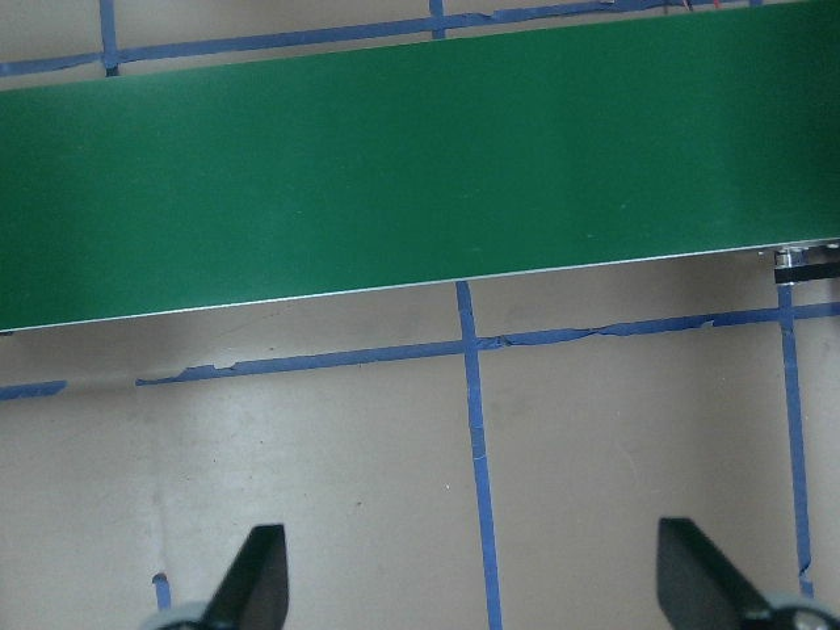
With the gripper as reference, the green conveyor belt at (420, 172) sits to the left.
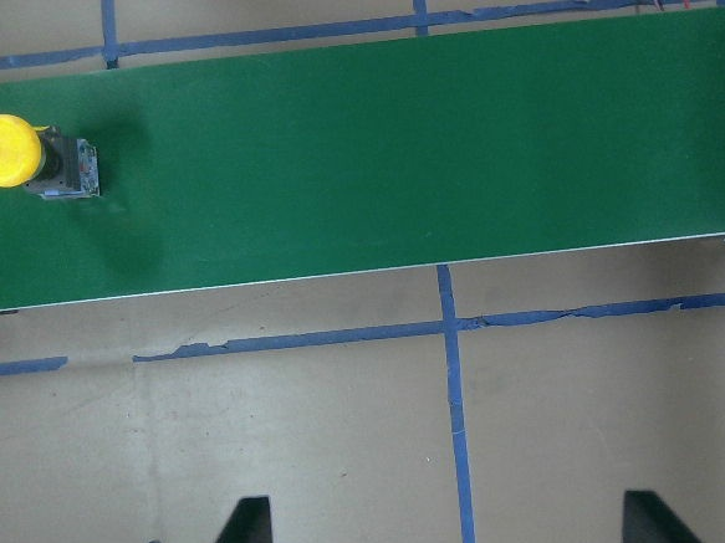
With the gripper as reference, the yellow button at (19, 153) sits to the left.
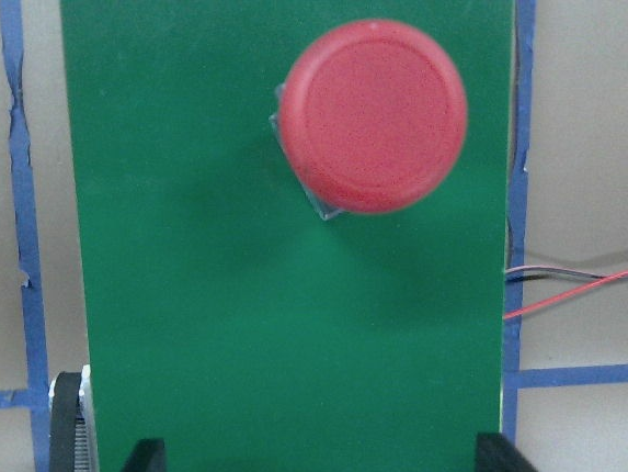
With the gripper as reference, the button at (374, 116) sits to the right.
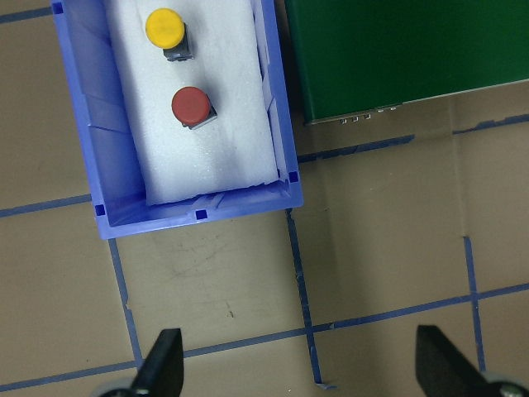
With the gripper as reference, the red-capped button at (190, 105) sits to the left.
